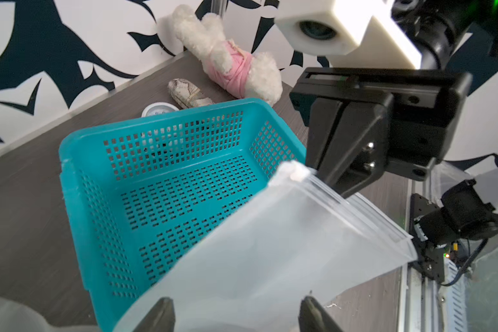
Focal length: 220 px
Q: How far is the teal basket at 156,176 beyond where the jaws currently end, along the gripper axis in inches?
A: 12.2
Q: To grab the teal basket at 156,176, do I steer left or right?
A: left
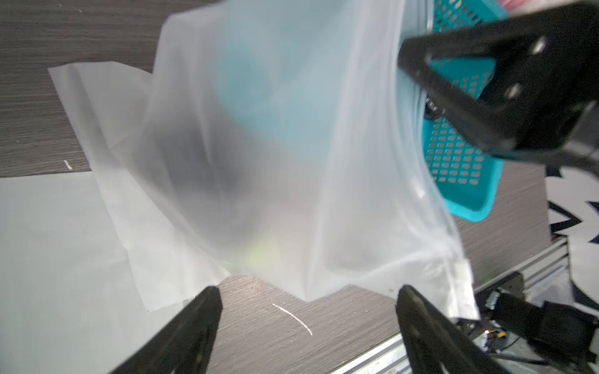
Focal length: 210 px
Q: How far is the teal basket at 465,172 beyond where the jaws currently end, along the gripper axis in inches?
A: 8.3
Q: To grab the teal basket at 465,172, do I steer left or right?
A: right
